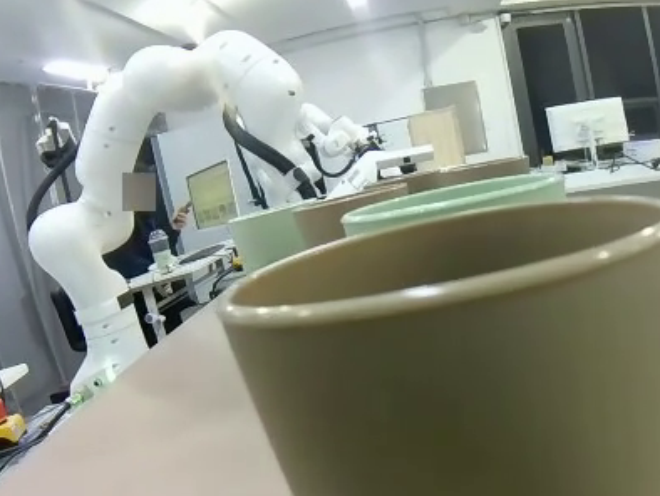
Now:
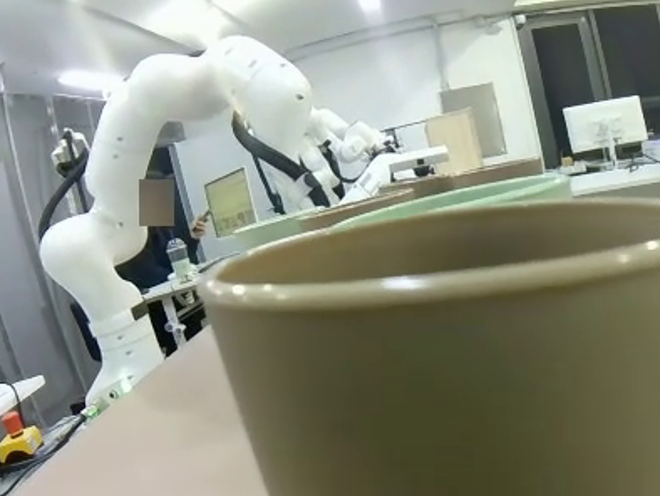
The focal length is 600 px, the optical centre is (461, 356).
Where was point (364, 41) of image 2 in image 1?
[350, 36]
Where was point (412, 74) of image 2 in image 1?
[397, 70]
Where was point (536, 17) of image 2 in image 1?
[522, 16]
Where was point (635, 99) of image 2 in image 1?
[618, 100]
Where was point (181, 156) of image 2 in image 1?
[163, 148]
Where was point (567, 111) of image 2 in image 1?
[549, 110]
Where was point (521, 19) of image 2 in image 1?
[506, 18]
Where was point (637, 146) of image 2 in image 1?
[618, 147]
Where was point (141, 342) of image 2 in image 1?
[126, 331]
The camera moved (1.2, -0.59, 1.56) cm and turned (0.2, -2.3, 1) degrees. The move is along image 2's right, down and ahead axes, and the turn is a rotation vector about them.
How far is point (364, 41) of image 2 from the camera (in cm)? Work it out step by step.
Same point in image 1: (350, 36)
Lens distortion: too large to triangulate
Estimated depth: about 544.3 cm
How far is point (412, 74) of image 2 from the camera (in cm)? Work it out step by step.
Same point in image 1: (397, 70)
Lens distortion: too large to triangulate
Estimated depth: about 560.4 cm
